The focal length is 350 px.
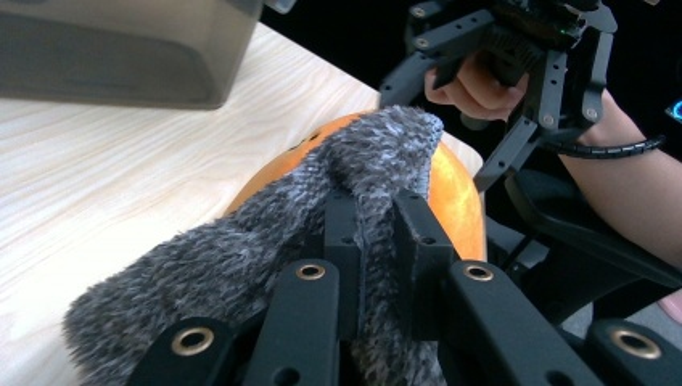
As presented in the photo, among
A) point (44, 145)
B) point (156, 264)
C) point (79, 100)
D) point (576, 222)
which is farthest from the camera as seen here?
point (576, 222)

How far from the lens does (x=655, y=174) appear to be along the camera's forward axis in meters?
0.319

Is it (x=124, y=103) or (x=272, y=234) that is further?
(x=124, y=103)

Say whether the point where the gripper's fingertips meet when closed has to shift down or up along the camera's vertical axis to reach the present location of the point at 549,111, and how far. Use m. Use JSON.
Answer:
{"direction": "up", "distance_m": 0.046}

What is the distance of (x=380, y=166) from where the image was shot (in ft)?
0.346

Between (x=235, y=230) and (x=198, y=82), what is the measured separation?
23.4 centimetres

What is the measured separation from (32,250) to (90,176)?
5.9 centimetres

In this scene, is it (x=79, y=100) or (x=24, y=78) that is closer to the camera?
(x=24, y=78)

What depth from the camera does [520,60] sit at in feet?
0.651

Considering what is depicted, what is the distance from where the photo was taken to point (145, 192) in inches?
9.07

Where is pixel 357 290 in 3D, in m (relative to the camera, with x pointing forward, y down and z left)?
(0.079, 0.022, -0.004)

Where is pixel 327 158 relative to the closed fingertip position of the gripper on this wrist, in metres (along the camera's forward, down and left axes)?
(0.002, -0.019, 0.014)

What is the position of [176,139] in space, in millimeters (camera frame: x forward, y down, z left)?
(276, -43, 131)

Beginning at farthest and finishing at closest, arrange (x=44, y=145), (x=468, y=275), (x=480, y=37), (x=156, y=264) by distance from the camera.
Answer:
1. (x=44, y=145)
2. (x=480, y=37)
3. (x=156, y=264)
4. (x=468, y=275)

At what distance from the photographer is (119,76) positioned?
0.255 meters

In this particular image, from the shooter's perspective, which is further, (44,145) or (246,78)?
(246,78)

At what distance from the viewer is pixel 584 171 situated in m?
0.340

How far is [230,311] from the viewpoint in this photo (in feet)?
0.297

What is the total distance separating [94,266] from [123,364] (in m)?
0.125

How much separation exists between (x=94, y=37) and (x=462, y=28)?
23.1 cm

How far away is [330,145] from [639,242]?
1.318 feet

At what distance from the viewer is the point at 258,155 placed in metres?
0.304

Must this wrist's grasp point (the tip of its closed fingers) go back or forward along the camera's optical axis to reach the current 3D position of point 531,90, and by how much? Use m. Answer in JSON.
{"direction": "forward", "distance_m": 0.067}

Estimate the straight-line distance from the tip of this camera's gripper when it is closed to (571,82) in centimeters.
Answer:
14.7

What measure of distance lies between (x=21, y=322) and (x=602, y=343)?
0.213 m

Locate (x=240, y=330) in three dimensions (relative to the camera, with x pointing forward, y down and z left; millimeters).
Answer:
(65, 26, 19)

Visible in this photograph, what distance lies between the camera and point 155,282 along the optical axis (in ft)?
0.312
